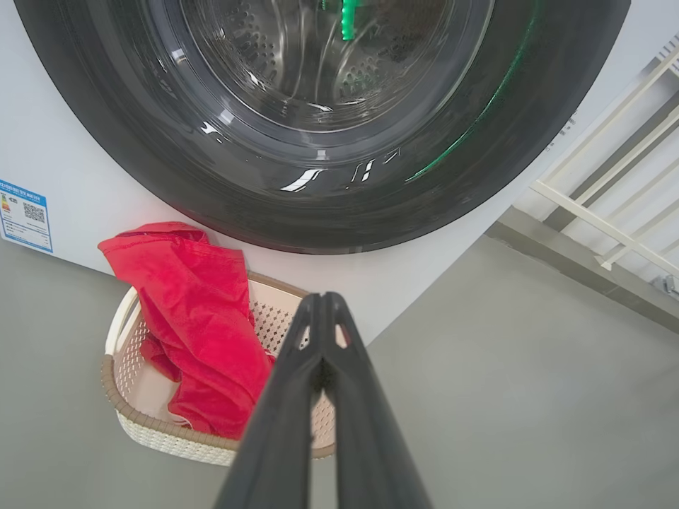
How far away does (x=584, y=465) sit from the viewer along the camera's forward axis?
0.733 m

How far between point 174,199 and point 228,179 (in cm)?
6.6

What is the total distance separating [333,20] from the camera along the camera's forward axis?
12.63 inches

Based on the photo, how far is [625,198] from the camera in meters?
1.293

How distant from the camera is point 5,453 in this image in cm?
32.9

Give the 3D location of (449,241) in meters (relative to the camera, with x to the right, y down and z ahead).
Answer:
(0.138, -0.017, 0.439)

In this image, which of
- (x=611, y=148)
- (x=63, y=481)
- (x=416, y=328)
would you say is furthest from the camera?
(x=611, y=148)

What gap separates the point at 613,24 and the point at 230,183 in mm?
349

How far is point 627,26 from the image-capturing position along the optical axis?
0.283m

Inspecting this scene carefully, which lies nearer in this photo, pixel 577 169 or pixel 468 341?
pixel 468 341

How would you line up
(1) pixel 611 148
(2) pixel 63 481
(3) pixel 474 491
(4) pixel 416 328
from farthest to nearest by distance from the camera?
(1) pixel 611 148 → (4) pixel 416 328 → (3) pixel 474 491 → (2) pixel 63 481

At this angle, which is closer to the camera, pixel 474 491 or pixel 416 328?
pixel 474 491

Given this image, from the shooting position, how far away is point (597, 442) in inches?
31.79

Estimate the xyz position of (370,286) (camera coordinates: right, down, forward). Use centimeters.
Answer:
(4.3, 4.6, 49.5)

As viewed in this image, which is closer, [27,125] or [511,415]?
[27,125]

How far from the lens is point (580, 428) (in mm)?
816

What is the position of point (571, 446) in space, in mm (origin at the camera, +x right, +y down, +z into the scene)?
(502, 416, 758)

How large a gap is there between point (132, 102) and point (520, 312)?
1.133 metres

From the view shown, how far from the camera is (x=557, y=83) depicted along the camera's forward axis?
27.9 centimetres

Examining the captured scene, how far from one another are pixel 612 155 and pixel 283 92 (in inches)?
54.46

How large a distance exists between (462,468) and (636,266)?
1384 mm

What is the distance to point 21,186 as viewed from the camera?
0.391m

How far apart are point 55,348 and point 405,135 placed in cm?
50.6
